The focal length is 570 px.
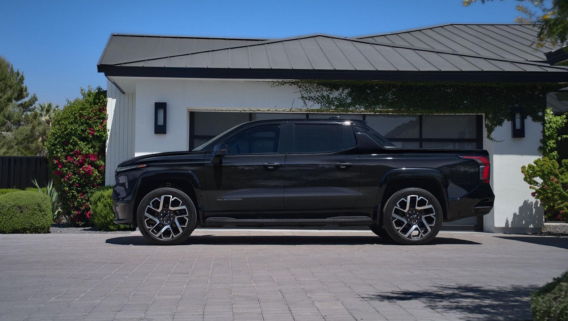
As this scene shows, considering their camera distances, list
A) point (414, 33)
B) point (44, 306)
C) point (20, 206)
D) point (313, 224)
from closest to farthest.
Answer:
point (44, 306)
point (313, 224)
point (20, 206)
point (414, 33)

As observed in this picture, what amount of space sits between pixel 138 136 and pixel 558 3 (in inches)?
369

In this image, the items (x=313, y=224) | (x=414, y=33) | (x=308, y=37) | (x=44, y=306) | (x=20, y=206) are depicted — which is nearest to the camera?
(x=44, y=306)

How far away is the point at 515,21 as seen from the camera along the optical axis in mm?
5125

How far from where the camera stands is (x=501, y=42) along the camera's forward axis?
15781 millimetres

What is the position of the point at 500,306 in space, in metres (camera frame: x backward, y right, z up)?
(-4.75, 1.81, -1.22)

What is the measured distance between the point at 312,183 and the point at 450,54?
6.18m

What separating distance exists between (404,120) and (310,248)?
5048 millimetres

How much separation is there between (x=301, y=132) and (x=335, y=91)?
11.3 ft

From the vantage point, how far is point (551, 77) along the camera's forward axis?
11.7 metres

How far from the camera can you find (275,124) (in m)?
9.16

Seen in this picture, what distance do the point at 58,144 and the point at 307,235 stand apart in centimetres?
594

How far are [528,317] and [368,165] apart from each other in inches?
186

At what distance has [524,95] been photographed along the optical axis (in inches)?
487

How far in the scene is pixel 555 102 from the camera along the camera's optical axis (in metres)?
13.7

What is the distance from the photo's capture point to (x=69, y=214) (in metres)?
12.7

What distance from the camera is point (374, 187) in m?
8.89

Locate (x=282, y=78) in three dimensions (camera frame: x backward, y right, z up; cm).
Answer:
(-1182, -3, 171)

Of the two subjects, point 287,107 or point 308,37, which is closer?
point 287,107

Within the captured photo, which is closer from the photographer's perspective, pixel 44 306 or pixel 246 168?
pixel 44 306

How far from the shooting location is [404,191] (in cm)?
892

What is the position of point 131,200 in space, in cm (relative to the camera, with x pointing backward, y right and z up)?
(-877, -236, -61)

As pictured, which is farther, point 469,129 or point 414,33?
point 414,33
